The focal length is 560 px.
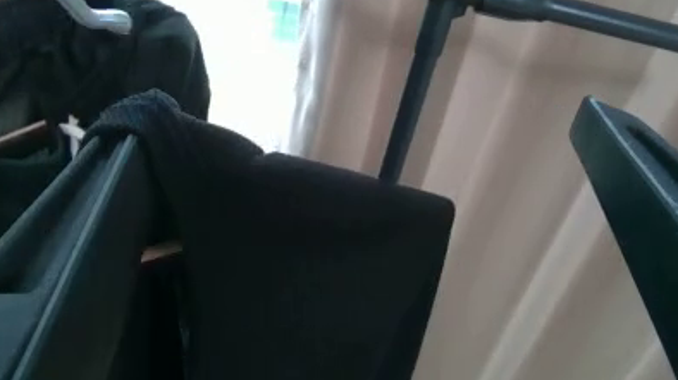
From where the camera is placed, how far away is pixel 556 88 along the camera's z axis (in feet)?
2.059

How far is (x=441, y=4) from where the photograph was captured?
0.383 m

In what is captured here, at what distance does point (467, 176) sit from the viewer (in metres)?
0.702

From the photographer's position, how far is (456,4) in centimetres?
38.4

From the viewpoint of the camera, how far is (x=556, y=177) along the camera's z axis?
2.264ft

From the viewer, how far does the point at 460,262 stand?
797mm

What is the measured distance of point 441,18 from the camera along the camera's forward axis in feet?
1.285
